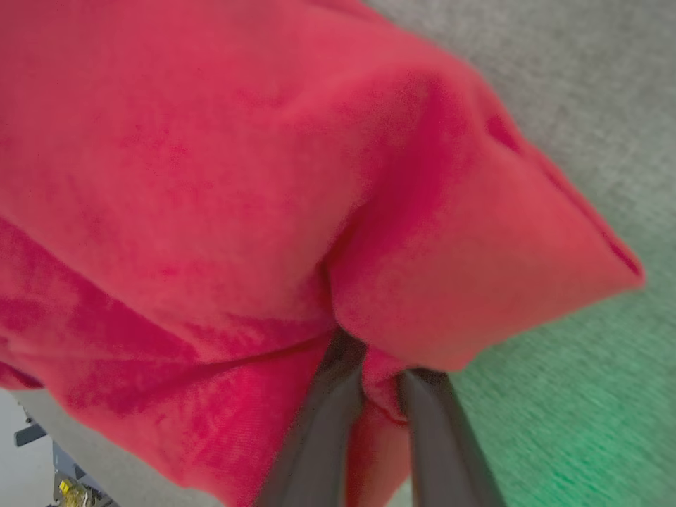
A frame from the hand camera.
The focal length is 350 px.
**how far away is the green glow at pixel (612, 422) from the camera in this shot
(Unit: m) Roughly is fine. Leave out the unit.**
0.07

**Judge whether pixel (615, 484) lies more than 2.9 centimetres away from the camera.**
yes

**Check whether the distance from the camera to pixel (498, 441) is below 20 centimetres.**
yes

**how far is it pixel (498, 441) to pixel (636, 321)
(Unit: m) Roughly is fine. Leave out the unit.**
0.04

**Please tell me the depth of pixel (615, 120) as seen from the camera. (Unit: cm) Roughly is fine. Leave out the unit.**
6

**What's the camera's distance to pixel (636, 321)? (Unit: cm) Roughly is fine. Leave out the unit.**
6

